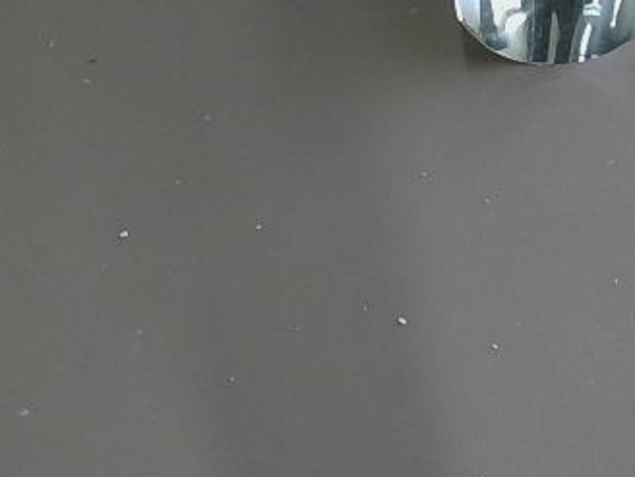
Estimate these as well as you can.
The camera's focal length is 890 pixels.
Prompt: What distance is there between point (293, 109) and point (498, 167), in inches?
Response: 3.3 inches.

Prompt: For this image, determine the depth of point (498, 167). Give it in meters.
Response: 0.340 meters.

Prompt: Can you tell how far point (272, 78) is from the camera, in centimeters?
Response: 35.3 centimeters.

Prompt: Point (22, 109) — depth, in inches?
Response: 14.8 inches.

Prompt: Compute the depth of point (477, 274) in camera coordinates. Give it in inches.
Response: 13.6 inches.

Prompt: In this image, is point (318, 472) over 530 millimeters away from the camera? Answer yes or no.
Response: No.

